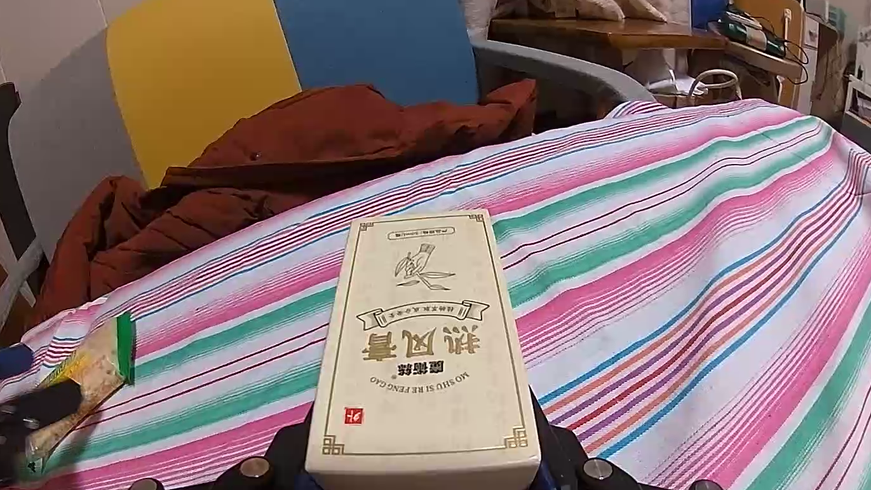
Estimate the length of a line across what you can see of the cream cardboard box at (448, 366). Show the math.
Actual span ≈ 5.0 cm
Endpoints: (320, 376), (522, 361)
Apparent span = √((522 − 320)² + (376 − 361)²) = 203 px
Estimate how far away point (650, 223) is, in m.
0.186
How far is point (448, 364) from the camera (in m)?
0.094
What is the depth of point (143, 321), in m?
0.203
